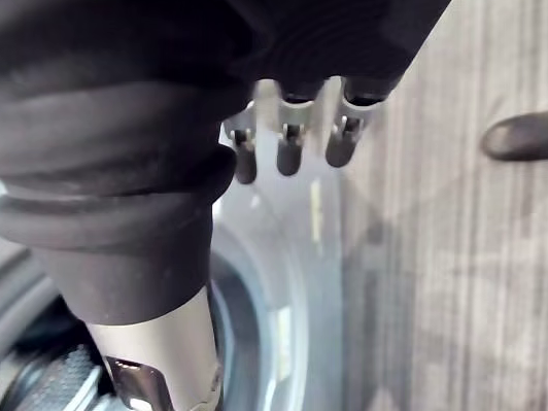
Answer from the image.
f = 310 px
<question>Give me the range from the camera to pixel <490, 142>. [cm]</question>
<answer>49.5 centimetres</answer>
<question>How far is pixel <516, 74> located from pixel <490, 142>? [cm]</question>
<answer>10.9 centimetres</answer>
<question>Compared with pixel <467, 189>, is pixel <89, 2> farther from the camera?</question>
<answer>No</answer>
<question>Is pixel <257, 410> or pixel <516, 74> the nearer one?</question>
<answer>Pixel <257, 410></answer>
